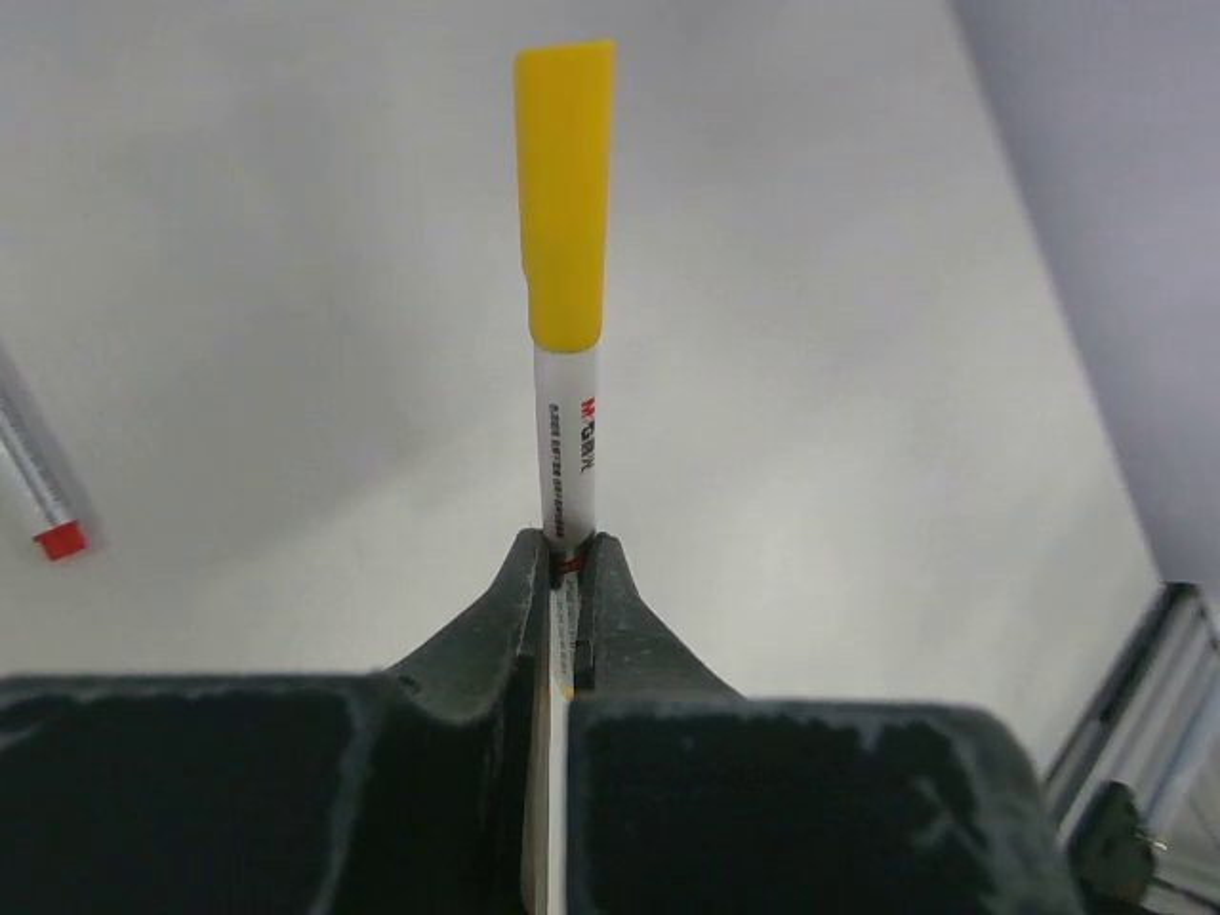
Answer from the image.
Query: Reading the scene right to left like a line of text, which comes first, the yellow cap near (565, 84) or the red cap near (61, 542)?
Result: the yellow cap
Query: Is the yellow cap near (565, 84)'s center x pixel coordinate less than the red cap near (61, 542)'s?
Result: no
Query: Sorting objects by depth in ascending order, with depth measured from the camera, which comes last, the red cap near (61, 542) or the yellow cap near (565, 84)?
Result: the red cap
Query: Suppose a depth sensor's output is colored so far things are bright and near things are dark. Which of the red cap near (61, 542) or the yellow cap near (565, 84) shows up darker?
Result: the yellow cap
